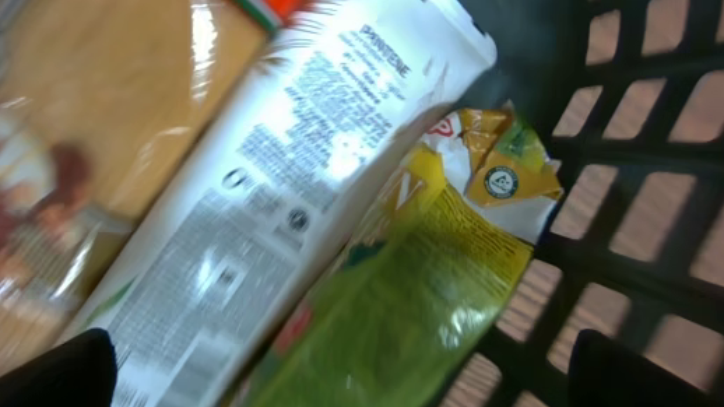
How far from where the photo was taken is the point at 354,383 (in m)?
0.13

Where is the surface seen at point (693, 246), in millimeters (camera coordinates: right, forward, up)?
(82, 116, -11)

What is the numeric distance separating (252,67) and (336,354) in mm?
89

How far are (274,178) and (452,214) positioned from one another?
5.6cm

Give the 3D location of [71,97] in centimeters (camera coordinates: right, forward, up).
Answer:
(-8.2, 12.2, 3.0)

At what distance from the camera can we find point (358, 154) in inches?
6.11

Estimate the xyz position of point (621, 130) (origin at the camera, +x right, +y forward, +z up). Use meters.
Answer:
(0.082, 0.148, 0.023)

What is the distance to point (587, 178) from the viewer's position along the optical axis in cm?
15.0

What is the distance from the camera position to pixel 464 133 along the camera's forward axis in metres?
0.15

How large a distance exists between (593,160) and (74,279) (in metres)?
0.17

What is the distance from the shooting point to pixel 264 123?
14.0cm

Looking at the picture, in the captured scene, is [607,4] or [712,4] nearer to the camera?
[712,4]

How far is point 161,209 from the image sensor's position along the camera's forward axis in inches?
5.15

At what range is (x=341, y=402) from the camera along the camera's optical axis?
13.1 centimetres

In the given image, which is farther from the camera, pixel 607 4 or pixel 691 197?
pixel 607 4

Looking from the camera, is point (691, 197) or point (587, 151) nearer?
point (691, 197)

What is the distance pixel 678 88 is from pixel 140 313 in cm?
16.8

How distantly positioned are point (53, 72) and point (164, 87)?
0.03 m

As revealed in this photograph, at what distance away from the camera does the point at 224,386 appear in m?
0.14

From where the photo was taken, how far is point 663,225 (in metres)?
0.12

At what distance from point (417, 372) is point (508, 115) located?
88 mm
